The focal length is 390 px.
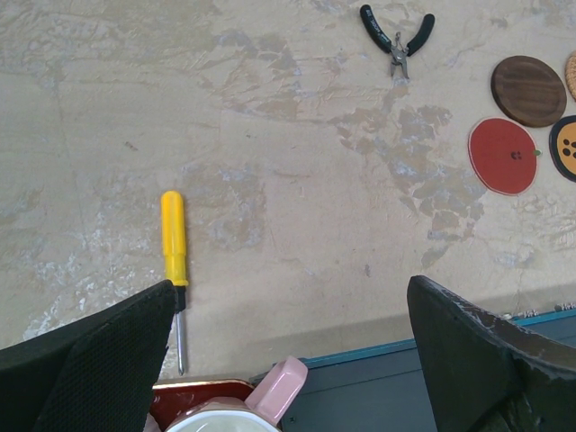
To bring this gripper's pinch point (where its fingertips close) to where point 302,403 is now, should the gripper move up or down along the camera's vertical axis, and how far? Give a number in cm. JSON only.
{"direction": "down", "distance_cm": 10.5}

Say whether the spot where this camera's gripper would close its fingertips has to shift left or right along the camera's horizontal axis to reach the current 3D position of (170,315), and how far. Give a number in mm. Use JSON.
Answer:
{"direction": "left", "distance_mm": 45}

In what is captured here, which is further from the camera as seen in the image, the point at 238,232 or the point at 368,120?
the point at 368,120

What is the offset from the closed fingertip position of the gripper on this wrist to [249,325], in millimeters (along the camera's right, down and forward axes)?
(-34, 64, 173)

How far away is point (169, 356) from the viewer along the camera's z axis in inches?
12.14

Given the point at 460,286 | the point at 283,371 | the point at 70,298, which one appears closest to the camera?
the point at 283,371

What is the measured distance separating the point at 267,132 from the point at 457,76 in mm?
221

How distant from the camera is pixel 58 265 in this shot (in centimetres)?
32.1

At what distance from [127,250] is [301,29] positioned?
28.1 cm

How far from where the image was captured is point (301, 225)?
34.9 centimetres

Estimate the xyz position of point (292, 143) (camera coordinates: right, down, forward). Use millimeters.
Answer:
(5, -69, 371)

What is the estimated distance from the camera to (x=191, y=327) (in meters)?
0.317

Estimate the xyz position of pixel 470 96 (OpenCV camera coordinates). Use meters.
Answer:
(0.198, -0.129, 0.406)

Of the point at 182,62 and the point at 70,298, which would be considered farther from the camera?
the point at 182,62

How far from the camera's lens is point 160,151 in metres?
0.356

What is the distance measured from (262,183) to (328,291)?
11.4cm

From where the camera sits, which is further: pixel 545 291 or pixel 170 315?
pixel 545 291

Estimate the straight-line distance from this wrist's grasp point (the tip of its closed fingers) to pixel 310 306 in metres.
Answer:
0.189

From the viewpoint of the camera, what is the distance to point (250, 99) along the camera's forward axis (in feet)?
1.247

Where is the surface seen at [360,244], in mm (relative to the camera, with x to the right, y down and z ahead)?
(66, 26, 349)

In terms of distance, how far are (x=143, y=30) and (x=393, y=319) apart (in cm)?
36.4

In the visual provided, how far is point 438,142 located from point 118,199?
0.309 meters

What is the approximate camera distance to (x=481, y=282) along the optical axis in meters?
0.350

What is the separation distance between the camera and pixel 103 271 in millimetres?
323

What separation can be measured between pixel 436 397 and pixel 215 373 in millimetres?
232

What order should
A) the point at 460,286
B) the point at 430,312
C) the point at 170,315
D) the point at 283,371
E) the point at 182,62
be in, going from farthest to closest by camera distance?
the point at 182,62 → the point at 460,286 → the point at 283,371 → the point at 170,315 → the point at 430,312

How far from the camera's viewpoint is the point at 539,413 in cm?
6.1
